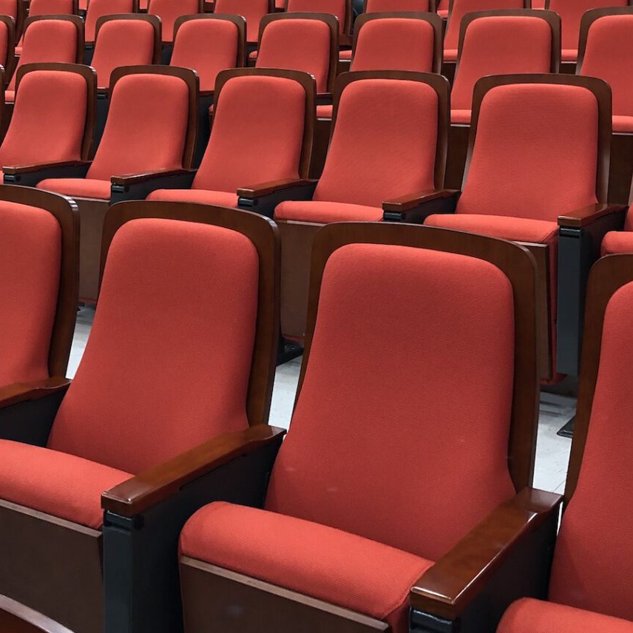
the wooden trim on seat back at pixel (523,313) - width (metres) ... 0.54
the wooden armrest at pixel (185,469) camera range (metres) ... 3.29
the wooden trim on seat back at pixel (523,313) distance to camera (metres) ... 3.24
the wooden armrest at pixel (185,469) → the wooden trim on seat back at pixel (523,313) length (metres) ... 0.80
